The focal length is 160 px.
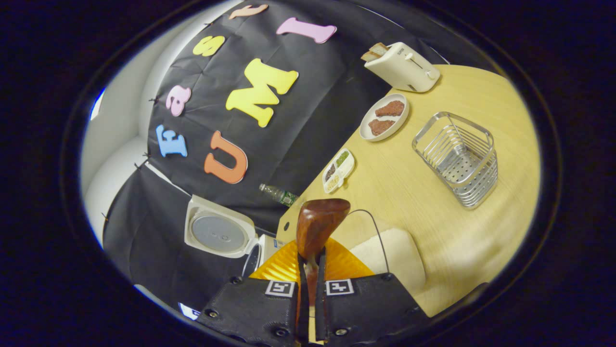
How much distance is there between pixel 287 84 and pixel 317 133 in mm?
309

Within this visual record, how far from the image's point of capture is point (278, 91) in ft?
2.02

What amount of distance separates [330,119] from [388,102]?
299mm

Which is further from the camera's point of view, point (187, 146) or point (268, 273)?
point (187, 146)

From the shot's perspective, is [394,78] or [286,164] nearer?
[394,78]

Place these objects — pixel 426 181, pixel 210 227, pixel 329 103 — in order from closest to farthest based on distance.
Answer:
pixel 426 181, pixel 210 227, pixel 329 103

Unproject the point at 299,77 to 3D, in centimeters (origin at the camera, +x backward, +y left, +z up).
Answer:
(-56.5, 4.6, 50.6)

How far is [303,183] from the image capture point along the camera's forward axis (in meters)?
0.85

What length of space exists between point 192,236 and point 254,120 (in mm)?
656

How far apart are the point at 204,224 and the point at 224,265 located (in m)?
0.89

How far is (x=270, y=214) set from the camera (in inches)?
35.50

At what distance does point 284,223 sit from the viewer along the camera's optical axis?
78.2 cm

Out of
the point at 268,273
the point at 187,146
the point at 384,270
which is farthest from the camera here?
the point at 187,146

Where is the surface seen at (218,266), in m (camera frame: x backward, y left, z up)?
(-0.852, 0.721, -0.803)

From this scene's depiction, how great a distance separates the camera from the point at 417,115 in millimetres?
289

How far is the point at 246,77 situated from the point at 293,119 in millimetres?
371

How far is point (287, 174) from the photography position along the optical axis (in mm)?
827

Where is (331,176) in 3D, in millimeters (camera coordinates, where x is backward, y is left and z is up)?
(-561, -81, 1)

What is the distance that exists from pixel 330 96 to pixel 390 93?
0.26m

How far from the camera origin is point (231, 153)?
77.0 centimetres

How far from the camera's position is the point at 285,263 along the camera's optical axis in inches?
3.68

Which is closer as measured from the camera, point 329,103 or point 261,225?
point 329,103

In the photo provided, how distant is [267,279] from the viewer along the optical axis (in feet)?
0.24
